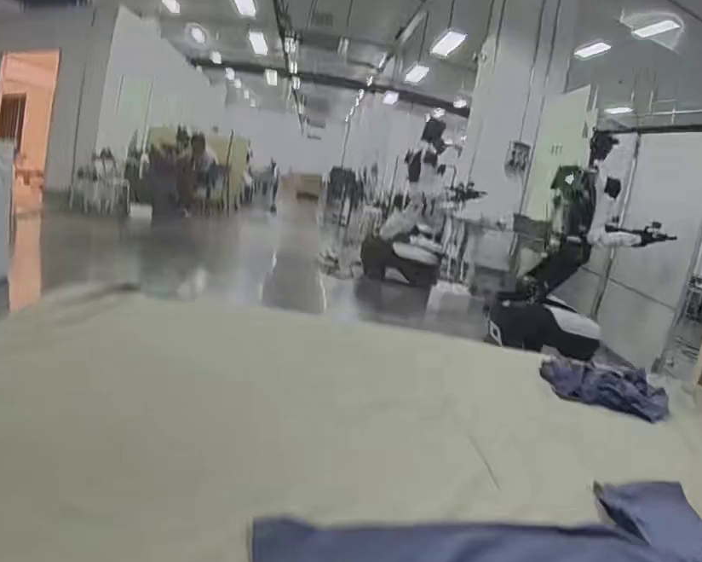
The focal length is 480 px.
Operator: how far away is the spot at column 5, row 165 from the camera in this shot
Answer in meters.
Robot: About 2.334m.
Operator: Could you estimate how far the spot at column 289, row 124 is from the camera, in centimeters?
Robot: About 776.0cm.
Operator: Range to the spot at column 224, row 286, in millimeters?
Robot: About 3344mm.
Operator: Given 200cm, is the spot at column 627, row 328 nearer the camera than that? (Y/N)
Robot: N.
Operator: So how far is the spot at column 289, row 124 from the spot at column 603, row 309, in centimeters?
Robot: About 581.7cm.
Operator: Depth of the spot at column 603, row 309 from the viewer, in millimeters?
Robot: About 3677mm.
